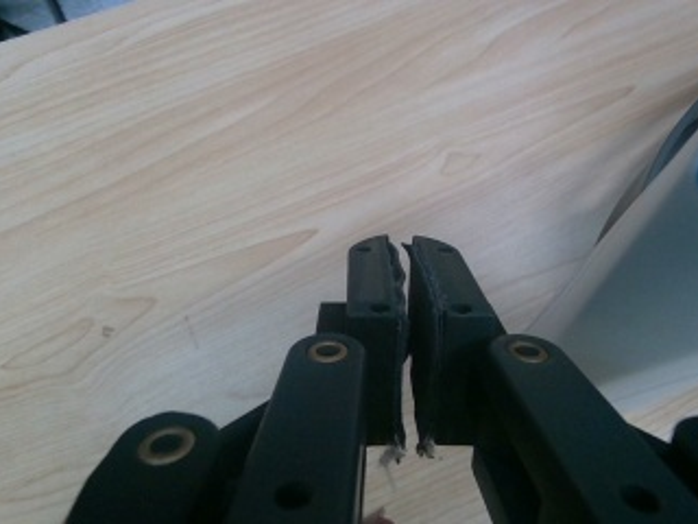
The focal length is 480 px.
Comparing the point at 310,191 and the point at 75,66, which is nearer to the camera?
the point at 310,191

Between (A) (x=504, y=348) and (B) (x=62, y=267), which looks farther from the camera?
(B) (x=62, y=267)

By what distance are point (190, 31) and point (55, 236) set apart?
0.453ft

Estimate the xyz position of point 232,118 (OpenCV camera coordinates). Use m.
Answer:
(-0.058, -0.071, 0.237)

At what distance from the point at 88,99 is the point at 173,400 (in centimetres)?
17.0

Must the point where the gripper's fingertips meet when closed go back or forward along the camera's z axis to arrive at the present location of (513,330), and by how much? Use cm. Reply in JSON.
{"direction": "forward", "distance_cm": 6.7}

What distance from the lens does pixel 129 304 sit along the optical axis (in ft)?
0.636

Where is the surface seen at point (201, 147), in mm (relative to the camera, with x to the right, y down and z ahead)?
(-71, -55, 229)

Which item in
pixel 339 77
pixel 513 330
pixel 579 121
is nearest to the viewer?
pixel 513 330

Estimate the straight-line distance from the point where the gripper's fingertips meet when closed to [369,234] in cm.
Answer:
9.2

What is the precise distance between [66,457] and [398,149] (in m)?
0.182

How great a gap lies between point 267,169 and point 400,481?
14.4 cm

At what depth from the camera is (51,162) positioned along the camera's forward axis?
0.230 m

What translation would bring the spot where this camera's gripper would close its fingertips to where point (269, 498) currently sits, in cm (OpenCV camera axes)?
(-2.0, 1.7, -6.4)

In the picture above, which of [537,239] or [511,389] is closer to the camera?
[511,389]

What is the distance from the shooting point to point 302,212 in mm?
210

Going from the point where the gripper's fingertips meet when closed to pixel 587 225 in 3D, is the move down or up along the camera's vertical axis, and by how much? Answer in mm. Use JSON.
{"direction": "up", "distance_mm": 23}

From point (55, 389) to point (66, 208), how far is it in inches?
3.30

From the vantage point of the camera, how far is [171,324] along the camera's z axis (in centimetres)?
18.9

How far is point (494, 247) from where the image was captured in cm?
19.7

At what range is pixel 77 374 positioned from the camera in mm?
182

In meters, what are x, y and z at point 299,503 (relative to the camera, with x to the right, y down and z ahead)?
(-0.005, 0.026, 0.051)

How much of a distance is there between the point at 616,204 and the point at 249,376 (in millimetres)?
170

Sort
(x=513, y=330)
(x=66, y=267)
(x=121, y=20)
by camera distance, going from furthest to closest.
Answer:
1. (x=121, y=20)
2. (x=66, y=267)
3. (x=513, y=330)

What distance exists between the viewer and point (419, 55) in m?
0.251

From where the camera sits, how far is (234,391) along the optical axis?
17.6 centimetres

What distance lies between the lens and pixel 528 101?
0.233m
